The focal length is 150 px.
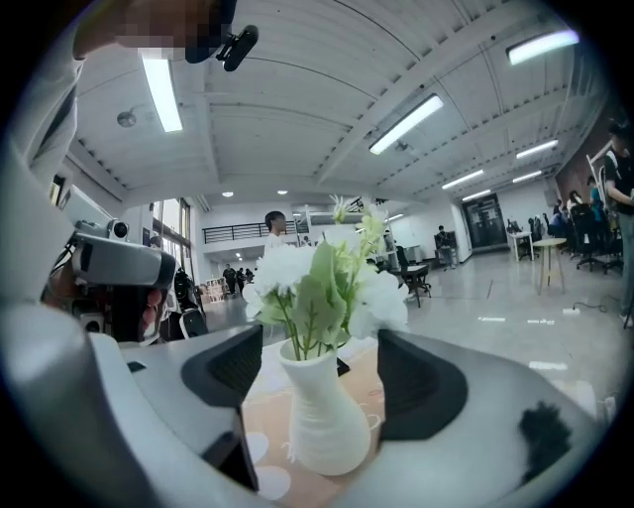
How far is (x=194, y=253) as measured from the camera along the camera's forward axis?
5342 mm

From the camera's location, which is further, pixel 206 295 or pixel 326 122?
pixel 206 295

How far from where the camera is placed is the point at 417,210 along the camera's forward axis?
4897 millimetres

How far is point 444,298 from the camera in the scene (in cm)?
229.9

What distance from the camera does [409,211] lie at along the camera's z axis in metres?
5.099

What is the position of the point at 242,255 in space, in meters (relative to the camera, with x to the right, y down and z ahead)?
(-3.557, 0.030, 6.499)

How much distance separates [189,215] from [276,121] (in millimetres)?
6540

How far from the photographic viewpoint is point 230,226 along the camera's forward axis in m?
5.945

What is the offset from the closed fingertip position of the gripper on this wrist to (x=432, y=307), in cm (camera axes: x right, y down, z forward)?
(197.2, 84.9, 202.6)

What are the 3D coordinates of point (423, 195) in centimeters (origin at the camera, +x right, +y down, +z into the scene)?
(375.0, -210.6, 448.8)

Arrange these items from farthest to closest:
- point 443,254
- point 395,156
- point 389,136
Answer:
point 443,254
point 395,156
point 389,136

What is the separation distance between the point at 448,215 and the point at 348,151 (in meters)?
4.310

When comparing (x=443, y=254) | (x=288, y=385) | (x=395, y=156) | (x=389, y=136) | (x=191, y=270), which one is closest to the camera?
(x=288, y=385)

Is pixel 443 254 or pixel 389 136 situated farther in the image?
pixel 443 254

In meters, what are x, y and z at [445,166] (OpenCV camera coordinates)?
(3.305, -2.314, 2.846)

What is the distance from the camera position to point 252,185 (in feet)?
8.143

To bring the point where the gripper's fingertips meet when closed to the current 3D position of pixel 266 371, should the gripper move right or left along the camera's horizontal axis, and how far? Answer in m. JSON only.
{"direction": "left", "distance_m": 0.153}

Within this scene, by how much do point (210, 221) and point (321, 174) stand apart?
218.95 inches

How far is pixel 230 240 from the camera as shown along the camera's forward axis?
19.597 feet

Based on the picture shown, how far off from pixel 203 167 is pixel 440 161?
499.6 cm

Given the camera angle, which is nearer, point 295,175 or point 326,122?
point 326,122

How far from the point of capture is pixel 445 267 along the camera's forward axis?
4394 mm

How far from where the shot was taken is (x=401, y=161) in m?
2.772

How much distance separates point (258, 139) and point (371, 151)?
5.513ft

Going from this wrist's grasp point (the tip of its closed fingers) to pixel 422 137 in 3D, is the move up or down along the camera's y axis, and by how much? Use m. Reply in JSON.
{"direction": "up", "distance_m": 2.207}

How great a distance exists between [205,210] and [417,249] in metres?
8.949

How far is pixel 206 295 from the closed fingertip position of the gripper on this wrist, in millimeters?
6491
